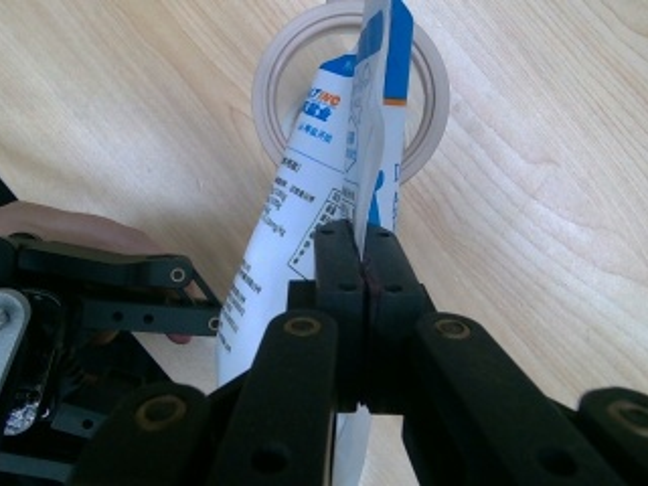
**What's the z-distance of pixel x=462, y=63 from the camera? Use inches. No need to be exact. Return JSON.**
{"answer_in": 10}

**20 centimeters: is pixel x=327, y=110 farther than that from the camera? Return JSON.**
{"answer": false}

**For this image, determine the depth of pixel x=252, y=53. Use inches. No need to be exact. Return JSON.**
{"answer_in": 10}

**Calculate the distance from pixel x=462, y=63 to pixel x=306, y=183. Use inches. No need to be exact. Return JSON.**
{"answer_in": 7}

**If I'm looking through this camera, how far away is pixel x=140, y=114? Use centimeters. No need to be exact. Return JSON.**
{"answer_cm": 27}

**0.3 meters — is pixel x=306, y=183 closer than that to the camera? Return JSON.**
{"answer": true}

